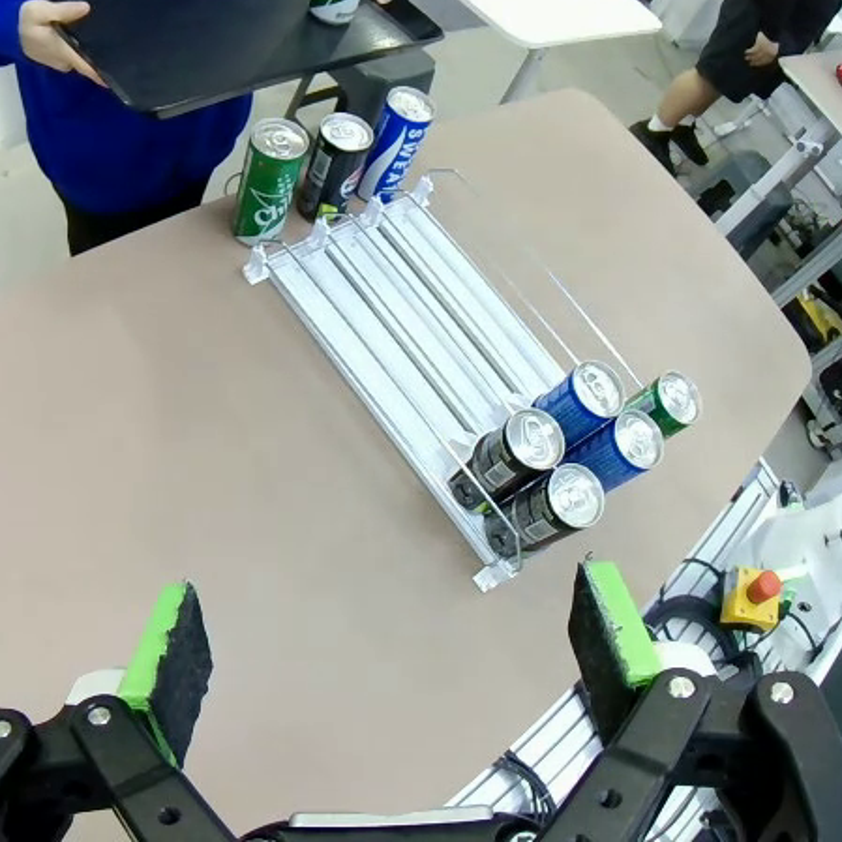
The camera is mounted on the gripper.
### If I tell you to grab whichever is farther right in the image, which do you take, the blue Pocari Sweat can at x=619, y=452 or the green can at x=276, y=149?
A: the blue Pocari Sweat can
B: the green can
A

### If a divider is placed between the green can at x=276, y=149 and the blue Pocari Sweat can at x=619, y=452, on which side of it in the image does the blue Pocari Sweat can at x=619, y=452 end up, right or left?
A: right
B: left
A

